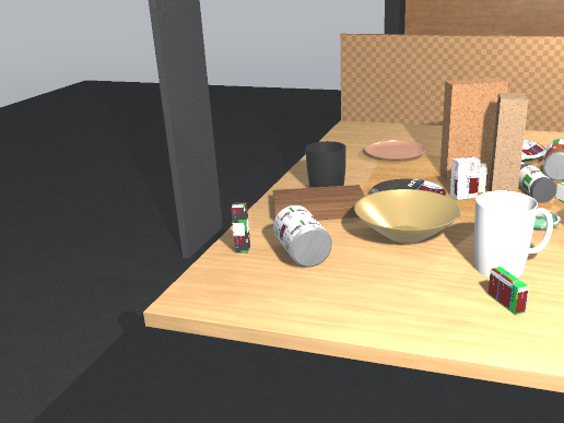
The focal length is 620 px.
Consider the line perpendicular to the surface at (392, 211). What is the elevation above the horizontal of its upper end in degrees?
50°.

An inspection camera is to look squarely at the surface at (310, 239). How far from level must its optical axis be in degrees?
0°.

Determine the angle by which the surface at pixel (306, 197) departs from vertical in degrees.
90°.

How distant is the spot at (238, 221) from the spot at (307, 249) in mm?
139 mm.

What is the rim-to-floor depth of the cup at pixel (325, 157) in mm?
93 mm.

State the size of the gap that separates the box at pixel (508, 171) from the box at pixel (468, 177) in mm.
28 mm.

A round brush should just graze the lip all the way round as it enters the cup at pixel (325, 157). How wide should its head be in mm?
78 mm.

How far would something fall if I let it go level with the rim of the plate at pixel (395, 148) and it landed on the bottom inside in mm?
9 mm.

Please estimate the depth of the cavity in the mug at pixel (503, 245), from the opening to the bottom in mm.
114 mm.

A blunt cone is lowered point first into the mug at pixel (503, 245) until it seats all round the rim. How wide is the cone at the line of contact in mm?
91 mm.

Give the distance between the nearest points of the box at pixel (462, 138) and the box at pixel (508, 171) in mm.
61 mm.

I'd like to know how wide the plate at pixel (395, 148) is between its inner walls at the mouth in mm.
149 mm.

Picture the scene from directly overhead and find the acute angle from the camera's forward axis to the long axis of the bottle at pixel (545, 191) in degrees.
0°.

